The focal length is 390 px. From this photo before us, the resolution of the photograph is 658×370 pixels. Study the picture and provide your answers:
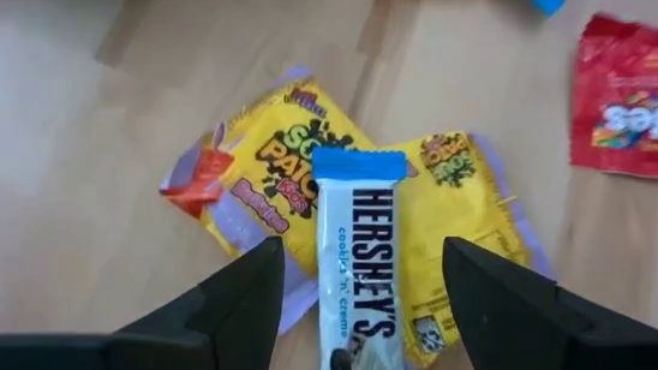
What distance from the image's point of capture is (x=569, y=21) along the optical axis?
19.3cm

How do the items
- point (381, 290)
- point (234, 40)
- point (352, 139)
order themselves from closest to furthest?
point (381, 290)
point (352, 139)
point (234, 40)

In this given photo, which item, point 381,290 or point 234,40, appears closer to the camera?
point 381,290

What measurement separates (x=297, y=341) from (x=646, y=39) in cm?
20.4

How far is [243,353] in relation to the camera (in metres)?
0.072

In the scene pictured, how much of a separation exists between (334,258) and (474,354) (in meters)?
0.057

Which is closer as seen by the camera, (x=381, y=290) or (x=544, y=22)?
(x=381, y=290)

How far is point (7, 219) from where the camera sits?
152mm

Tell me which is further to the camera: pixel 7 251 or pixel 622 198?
pixel 622 198

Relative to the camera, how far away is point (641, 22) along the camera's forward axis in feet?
0.644

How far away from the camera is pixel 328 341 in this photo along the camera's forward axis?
13.2 centimetres

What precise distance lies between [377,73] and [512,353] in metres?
0.135

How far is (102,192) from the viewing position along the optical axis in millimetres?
157

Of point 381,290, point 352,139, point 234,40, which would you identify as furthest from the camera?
point 234,40

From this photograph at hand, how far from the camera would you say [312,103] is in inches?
6.33

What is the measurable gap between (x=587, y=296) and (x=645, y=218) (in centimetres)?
4.6

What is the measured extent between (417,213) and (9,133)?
169 mm

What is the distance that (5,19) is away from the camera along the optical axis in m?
0.172

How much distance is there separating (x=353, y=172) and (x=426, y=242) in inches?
1.44

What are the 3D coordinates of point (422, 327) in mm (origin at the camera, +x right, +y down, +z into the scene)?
(33, 50, 137)

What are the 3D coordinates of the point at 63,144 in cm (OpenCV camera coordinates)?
(-11.1, -1.7, 16.1)

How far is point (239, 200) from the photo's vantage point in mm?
140

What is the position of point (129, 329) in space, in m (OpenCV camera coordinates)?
(-0.031, 0.023, 0.060)
